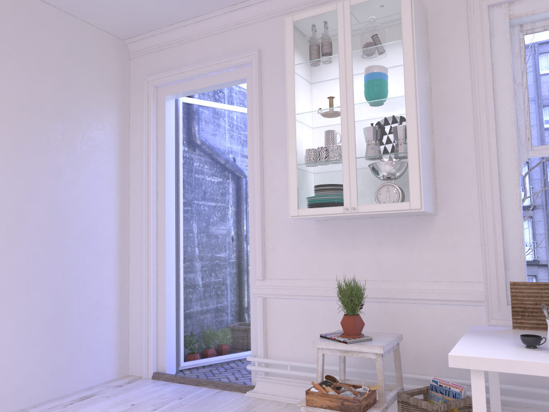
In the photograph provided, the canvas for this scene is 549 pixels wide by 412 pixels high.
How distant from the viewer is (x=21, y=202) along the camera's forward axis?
3.32 metres

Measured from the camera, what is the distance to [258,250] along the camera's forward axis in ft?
11.5

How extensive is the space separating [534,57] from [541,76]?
0.13 m

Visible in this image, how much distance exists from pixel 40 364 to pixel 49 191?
4.06 feet

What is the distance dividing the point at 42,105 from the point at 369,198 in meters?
2.48

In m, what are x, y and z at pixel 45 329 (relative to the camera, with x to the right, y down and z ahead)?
(-1.65, 0.88, 3.41)

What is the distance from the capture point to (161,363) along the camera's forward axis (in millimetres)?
3957

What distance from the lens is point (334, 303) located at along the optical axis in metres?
3.20

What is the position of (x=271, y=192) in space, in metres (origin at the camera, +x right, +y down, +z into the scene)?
(-0.03, -0.10, 3.50)

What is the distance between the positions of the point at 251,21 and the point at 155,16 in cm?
80

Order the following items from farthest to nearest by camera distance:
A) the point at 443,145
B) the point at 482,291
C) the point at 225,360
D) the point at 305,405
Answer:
the point at 225,360, the point at 443,145, the point at 482,291, the point at 305,405

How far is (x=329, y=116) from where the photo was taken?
9.44 feet

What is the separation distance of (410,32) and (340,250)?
4.66 ft

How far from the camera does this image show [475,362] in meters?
1.84

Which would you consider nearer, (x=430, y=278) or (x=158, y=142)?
(x=430, y=278)

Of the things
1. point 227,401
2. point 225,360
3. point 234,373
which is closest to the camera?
point 227,401

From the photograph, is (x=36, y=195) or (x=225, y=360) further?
(x=225, y=360)

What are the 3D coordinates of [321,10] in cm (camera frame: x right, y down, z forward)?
(29, -121, 295)

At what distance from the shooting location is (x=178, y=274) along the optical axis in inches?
164

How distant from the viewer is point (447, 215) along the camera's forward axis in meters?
2.89

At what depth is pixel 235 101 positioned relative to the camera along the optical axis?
5416 millimetres

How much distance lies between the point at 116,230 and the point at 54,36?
1.59 meters

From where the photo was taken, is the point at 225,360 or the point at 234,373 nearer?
the point at 234,373
